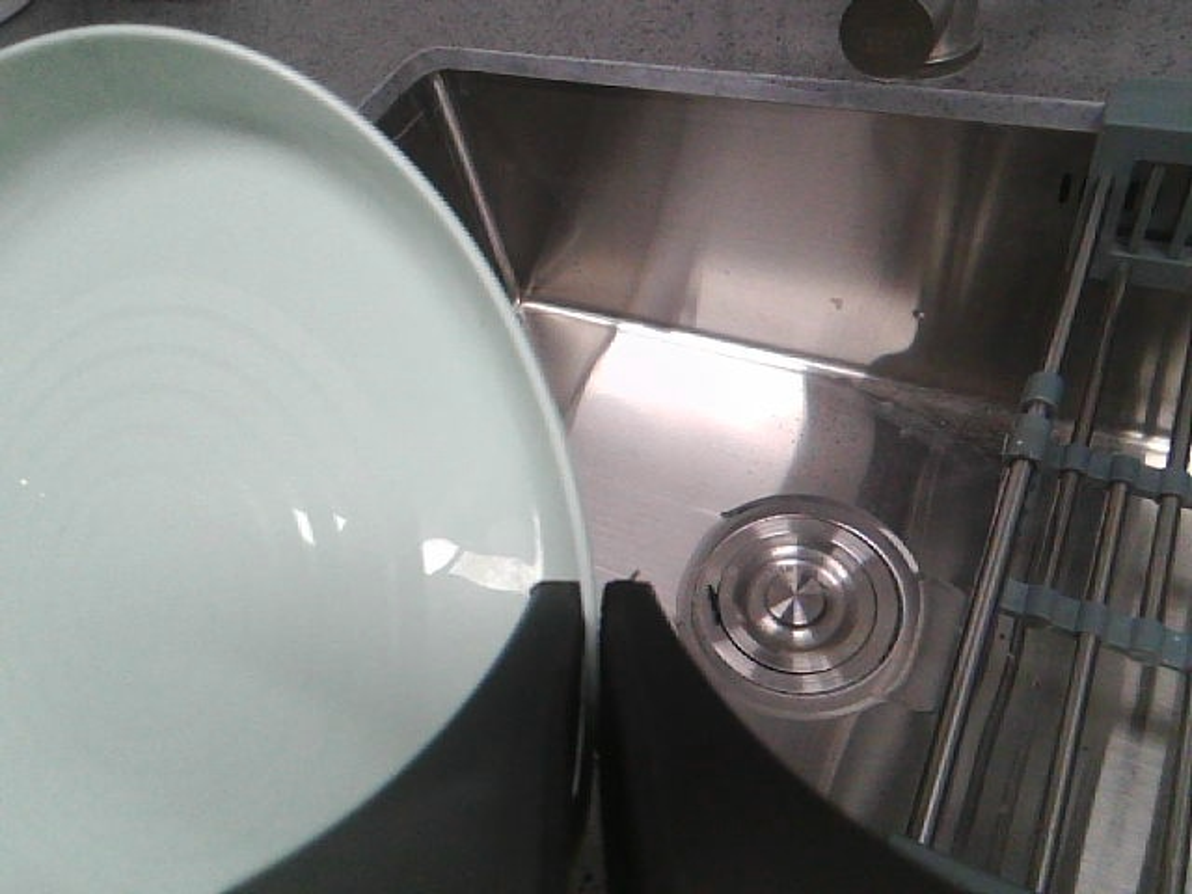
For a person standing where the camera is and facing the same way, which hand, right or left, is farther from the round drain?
left
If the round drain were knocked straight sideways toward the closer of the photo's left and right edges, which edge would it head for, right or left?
right
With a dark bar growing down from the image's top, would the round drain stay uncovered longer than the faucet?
yes
